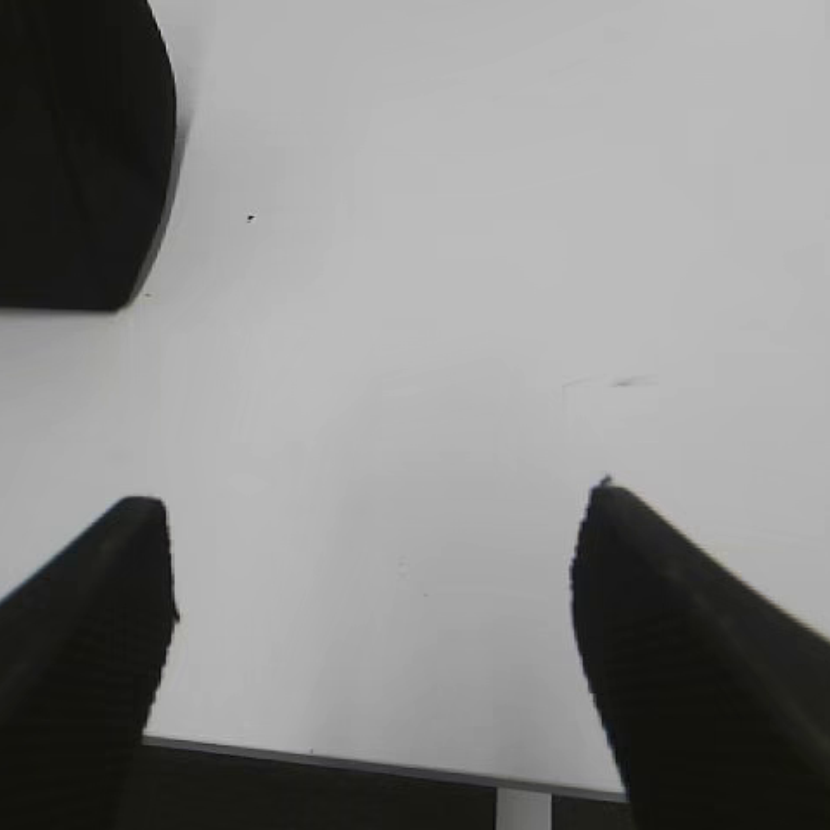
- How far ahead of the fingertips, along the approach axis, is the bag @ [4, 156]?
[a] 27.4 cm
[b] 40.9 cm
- [a] 27.4 cm
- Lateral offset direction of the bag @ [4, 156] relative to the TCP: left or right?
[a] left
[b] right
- [a] left
